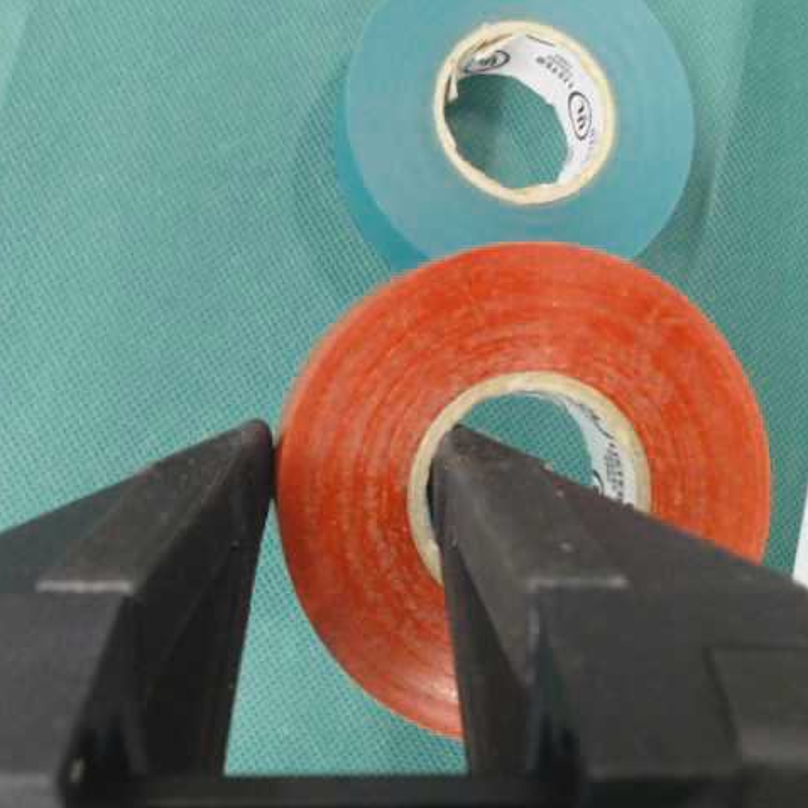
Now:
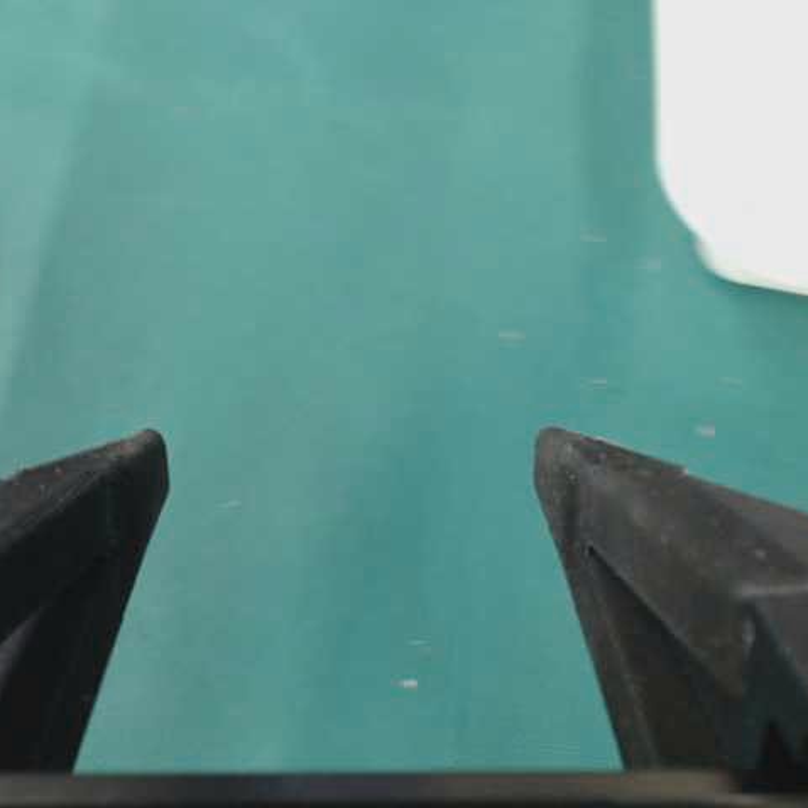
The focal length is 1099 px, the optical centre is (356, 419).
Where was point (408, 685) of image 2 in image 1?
out of view
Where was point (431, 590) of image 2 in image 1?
out of view
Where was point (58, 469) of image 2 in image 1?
on the gripper
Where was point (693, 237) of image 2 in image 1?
out of view
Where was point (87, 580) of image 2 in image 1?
on the gripper
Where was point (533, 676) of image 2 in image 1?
out of view
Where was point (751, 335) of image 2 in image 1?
out of view
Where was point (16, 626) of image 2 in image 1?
on the gripper
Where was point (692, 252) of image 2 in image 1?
out of view
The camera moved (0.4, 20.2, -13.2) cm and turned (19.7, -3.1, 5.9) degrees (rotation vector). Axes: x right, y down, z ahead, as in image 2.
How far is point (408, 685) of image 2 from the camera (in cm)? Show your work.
In image 1: out of view, so can't triangulate
Depth by eye ≈ 24.7 cm
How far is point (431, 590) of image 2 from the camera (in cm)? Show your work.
In image 1: out of view, so can't triangulate
Depth by eye ≈ 25.8 cm
